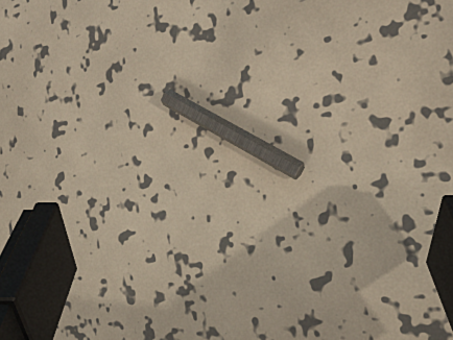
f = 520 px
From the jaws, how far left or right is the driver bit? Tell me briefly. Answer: Best guess: 0.5 centimeters left.
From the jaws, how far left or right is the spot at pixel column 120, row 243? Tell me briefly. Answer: Best guess: 4.6 centimeters left.
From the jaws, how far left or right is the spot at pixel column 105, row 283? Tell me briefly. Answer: Best guess: 5.2 centimeters left.
